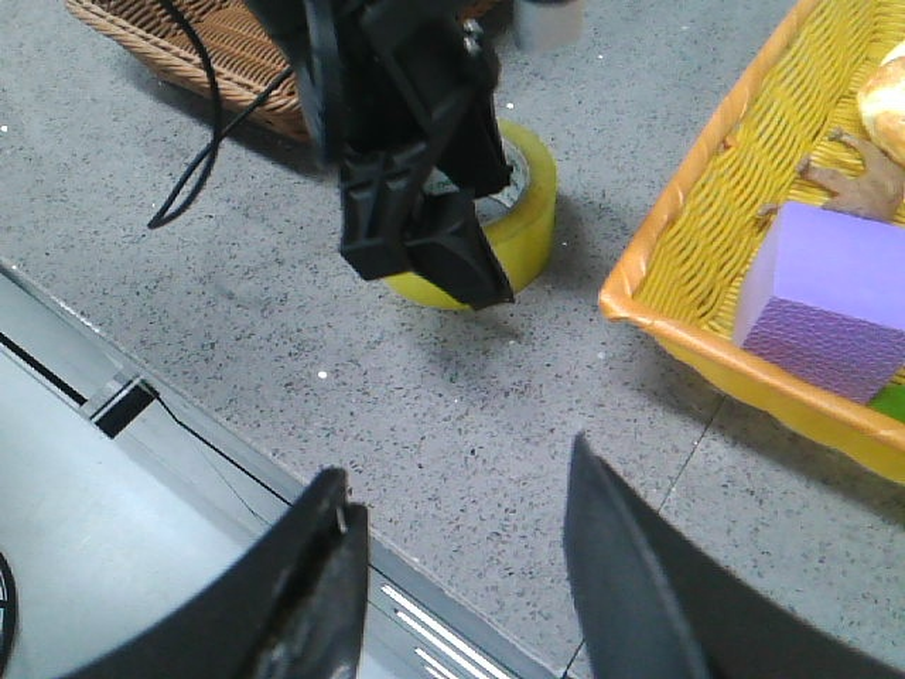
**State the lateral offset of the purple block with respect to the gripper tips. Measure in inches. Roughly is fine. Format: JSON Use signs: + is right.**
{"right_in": 6}

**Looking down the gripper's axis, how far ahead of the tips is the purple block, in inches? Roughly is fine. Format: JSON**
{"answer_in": 7}

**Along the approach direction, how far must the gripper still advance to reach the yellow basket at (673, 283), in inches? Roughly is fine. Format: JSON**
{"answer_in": 8}

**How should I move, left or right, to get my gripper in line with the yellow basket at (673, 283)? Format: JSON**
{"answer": "right"}

